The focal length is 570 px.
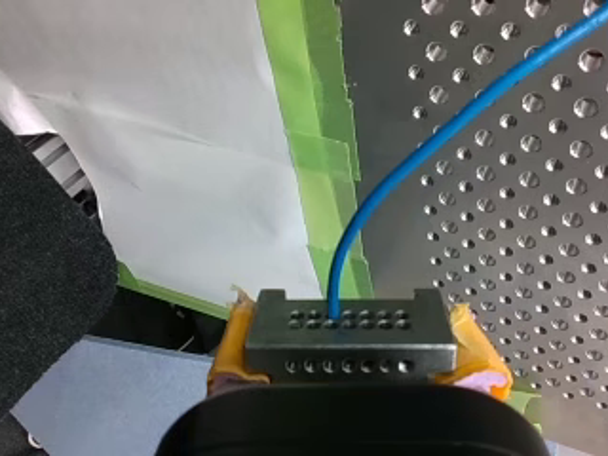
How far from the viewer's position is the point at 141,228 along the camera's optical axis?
51.7cm

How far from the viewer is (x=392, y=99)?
265 mm

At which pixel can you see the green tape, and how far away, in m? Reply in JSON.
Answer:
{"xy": [314, 143], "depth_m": 0.311}

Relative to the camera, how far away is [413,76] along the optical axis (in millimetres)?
252

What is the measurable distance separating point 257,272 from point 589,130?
0.28 m

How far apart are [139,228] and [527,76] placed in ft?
1.25

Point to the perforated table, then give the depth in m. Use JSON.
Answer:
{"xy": [599, 236], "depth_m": 0.259}

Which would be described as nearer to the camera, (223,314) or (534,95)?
(534,95)

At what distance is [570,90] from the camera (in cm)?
21.9

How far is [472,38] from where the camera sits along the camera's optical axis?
0.740 ft

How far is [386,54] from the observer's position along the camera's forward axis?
0.25m

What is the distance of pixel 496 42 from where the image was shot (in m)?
0.22

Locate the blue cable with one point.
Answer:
(428, 151)

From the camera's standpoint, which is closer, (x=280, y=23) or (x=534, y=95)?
(x=534, y=95)

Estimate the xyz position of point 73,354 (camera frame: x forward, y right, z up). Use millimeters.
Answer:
(594, -233, -128)

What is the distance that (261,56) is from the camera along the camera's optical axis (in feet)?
0.95

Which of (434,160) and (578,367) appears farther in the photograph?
(578,367)

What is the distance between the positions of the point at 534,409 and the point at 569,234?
17.2cm

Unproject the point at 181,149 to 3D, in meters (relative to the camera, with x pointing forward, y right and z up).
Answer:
(0.398, -0.083, 0.054)

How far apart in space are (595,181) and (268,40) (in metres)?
0.16
